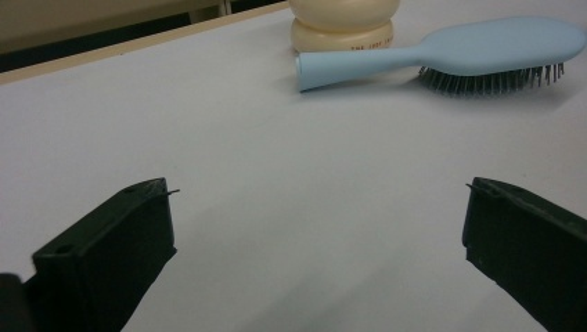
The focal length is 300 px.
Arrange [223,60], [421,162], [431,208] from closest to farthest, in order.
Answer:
[431,208], [421,162], [223,60]

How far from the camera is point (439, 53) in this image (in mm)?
239

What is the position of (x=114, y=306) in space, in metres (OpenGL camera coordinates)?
(-0.039, -0.030, -0.065)

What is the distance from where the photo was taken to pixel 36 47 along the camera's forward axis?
4.170 feet

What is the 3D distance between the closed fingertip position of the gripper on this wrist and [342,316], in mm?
60

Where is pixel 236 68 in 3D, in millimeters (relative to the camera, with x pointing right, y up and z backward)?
(-58, 98, -300)

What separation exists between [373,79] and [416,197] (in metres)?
0.144

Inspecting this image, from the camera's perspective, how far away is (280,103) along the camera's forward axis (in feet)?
0.829

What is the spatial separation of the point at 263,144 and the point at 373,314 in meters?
0.128

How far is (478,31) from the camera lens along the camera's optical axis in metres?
0.252

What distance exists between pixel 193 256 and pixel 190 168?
0.066 m

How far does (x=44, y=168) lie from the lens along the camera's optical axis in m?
0.197

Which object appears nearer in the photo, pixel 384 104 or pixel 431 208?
pixel 431 208

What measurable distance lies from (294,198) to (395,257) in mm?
63

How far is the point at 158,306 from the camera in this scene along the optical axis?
0.132m

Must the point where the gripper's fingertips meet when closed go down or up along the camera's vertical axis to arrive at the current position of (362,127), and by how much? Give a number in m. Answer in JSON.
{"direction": "up", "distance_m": 0.036}

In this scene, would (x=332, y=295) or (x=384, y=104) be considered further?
(x=384, y=104)

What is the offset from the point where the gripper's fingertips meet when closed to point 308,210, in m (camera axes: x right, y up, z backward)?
(-0.002, -0.018, -0.056)

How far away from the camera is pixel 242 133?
22.3 cm

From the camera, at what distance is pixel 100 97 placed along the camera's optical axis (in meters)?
0.263

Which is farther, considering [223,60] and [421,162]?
[223,60]

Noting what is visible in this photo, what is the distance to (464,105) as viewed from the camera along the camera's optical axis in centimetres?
24.7

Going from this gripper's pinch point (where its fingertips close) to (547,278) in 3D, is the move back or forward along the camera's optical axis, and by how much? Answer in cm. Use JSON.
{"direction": "back", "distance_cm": 5.1}

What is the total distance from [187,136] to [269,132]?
6.0 cm

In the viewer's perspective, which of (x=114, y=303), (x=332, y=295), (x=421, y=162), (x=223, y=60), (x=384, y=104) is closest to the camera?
(x=114, y=303)

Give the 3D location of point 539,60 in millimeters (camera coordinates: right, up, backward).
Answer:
(189, 82, -229)
